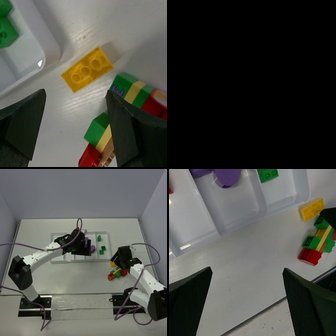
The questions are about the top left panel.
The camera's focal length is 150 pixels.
<question>Determine whether the flat yellow studded plastic brick at (87, 70) is wider than 20 mm. True or false?</question>
<answer>true</answer>
